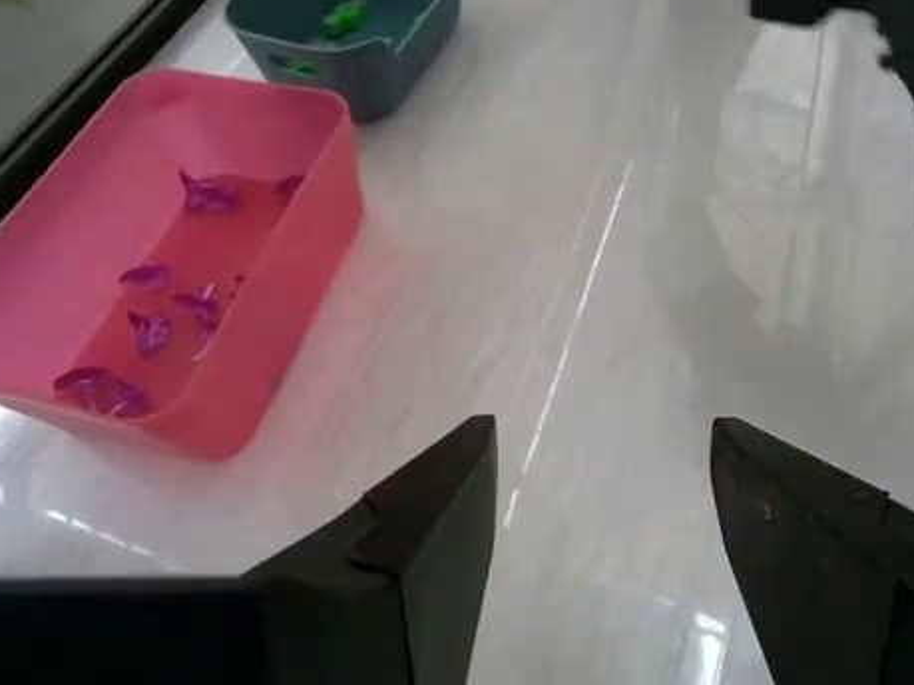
For a person standing where the camera is and facing the same way, which hand, left or right, is nearer to the pink bin at (x=20, y=323)? left
Is the pink bin at (x=20, y=323)'s pixel x-coordinate less than half the image width? yes
